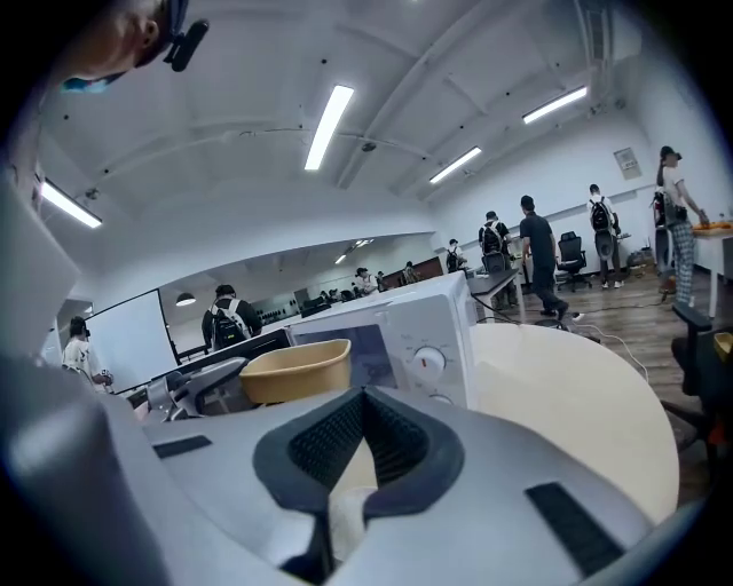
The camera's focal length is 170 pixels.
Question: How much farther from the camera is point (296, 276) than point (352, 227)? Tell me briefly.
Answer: About 0.58 meters.

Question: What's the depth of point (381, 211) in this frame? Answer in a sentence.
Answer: I'd say 3.79 meters.

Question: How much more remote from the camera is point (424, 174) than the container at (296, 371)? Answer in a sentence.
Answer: I'd say 3.24 meters.

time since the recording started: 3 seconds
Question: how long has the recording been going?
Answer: 3 seconds

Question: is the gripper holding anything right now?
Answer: nothing that i can see

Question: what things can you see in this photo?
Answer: a white microwave, a tan bin, a round table, office chairs, ceiling lights, a whiteboard and several people with backpacks.

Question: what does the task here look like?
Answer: handling items near a microwave

